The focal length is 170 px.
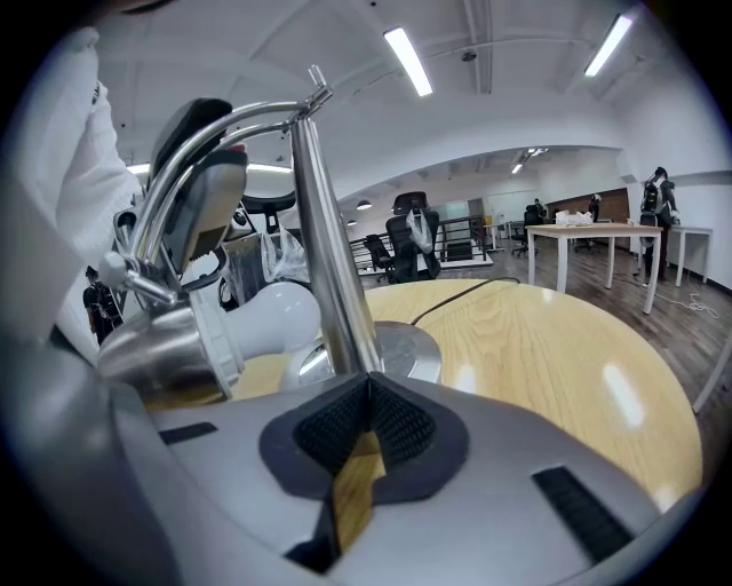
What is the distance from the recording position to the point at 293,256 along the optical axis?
0.827 m

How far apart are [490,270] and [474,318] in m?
3.180

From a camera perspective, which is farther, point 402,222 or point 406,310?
point 402,222

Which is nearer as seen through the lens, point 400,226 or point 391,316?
point 391,316

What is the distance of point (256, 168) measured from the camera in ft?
9.628

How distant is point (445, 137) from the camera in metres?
2.562

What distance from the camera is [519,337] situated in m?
0.157

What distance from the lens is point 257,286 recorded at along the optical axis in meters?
0.785

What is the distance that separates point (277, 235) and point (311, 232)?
0.844m

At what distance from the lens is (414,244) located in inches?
60.50

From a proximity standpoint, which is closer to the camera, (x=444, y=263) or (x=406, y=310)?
(x=406, y=310)

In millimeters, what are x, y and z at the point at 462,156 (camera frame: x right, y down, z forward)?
(1816, -2531, 2565)

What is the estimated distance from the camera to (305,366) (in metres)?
0.157

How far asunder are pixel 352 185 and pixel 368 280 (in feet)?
7.957

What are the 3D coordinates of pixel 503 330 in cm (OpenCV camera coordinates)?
(17.0, 5.2, 17.9)

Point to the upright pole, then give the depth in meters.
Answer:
(332, 263), 0.120 meters

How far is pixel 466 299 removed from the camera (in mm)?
290

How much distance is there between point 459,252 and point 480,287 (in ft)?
13.271
